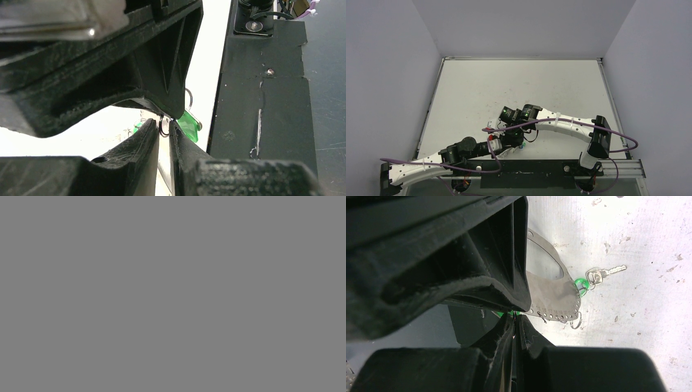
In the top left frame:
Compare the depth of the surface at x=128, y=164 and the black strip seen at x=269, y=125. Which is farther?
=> black strip seen at x=269, y=125
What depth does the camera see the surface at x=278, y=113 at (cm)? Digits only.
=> 29.0
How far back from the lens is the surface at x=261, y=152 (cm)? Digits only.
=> 26.4
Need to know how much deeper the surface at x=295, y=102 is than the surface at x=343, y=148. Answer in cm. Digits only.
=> 3.9
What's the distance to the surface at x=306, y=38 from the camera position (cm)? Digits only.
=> 35.7
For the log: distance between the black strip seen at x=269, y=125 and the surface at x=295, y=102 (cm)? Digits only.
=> 5.7
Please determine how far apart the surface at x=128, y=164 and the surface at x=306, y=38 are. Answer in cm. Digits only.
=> 40.6
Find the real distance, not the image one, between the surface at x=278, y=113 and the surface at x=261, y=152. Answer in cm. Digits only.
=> 6.8
